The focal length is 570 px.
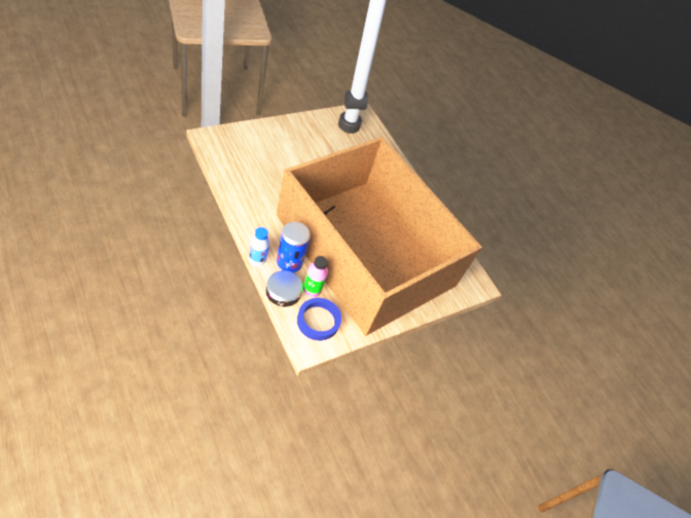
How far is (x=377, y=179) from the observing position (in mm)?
1558

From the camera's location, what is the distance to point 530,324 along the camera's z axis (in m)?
2.642

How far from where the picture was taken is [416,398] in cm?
230.6

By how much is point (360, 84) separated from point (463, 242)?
22.05 inches

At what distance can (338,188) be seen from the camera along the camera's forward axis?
5.058 feet

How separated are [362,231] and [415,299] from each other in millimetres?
265

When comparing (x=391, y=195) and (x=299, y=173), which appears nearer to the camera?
(x=299, y=173)

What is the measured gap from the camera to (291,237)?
129.4cm

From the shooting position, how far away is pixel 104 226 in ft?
8.108

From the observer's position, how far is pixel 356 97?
5.346ft

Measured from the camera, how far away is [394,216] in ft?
5.118

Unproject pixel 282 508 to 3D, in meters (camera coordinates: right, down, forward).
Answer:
(-0.216, 0.853, 1.964)

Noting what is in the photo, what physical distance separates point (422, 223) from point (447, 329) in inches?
45.78

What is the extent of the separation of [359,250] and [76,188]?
1661mm

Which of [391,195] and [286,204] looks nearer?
[286,204]

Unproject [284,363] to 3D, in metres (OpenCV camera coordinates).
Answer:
(-0.242, 0.414, 2.276)

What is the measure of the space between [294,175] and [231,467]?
3.804 ft

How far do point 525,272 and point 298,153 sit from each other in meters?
1.621

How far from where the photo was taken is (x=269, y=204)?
1498mm

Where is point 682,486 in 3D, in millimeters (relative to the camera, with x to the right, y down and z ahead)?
(1390, 939, 2319)
